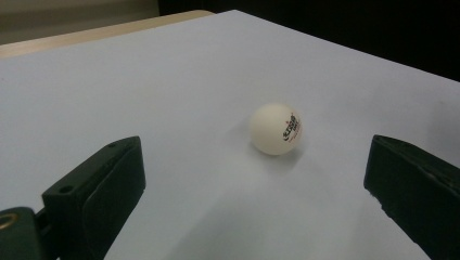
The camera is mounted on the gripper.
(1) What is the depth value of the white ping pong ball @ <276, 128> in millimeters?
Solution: Around 163 mm.
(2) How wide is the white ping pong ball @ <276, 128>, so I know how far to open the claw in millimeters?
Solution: Close to 36 mm.
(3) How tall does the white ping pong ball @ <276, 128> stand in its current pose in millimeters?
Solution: I'd say 40 mm.
